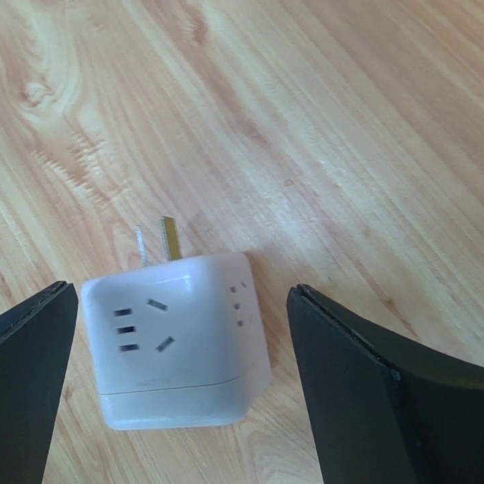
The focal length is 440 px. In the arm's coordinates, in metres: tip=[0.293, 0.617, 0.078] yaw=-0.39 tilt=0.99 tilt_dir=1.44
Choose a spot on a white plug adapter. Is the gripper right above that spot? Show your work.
White plug adapter: at (175, 346)
Where the gripper would land: (179, 292)
Offset right in the image: about -0.001 m
Offset up in the image: about -0.018 m
Image right, in the arm's axes = (cos(yaw), sin(yaw)) = (cos(-0.39), sin(-0.39)) = (0.925, -0.380)
Image up, in the arm's axes = (-sin(yaw), cos(yaw)) = (0.380, 0.925)
Move = offset right * image right + offset up * image up = -0.001 * (0.925, -0.380) + (-0.018) * (0.380, 0.925) = (-0.008, -0.016) m
Target = tip + move = (0.293, 0.617) + (-0.008, -0.016) = (0.285, 0.601) m
Length of the move = sqrt((-0.008)^2 + (-0.016)^2) = 0.018 m
Lined up (within 0.02 m)? 0.018 < 0.02, so yes
